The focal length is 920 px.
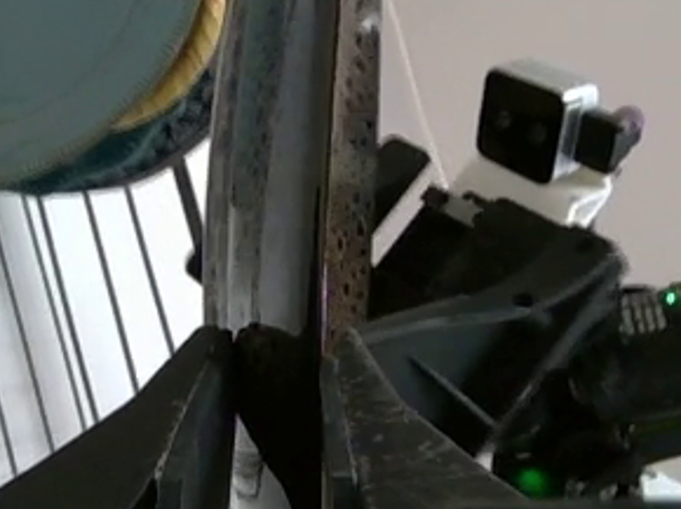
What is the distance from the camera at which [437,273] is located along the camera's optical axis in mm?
349

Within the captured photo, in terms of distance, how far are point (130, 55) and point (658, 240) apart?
634 millimetres

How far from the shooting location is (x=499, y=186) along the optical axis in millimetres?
382

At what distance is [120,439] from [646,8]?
36.34 inches

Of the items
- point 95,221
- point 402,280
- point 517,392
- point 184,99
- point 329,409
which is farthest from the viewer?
point 95,221

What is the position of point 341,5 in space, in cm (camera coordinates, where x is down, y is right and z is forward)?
(-3.4, 0.0, 12.6)

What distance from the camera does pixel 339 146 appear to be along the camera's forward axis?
132 millimetres

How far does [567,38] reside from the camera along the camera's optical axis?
947 mm

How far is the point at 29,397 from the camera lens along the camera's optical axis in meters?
0.517

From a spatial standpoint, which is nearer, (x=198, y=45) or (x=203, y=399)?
(x=203, y=399)

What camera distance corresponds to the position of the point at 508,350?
305 mm

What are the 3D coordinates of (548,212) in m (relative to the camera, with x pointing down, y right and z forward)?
(-0.017, 0.082, 0.366)

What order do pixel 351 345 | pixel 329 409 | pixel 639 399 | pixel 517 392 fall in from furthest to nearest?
pixel 639 399 → pixel 517 392 → pixel 351 345 → pixel 329 409

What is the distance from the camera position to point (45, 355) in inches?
21.27

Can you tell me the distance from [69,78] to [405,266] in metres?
0.173

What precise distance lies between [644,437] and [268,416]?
0.301 metres

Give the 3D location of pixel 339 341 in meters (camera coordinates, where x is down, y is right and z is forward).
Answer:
(0.012, 0.000, 0.133)

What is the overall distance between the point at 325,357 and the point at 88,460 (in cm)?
4.5

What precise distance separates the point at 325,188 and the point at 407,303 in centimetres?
20.9

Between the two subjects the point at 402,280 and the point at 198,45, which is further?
the point at 198,45

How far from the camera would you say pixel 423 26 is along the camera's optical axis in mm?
1017

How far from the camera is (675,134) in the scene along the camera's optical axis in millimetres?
894

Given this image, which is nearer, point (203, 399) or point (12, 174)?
point (203, 399)
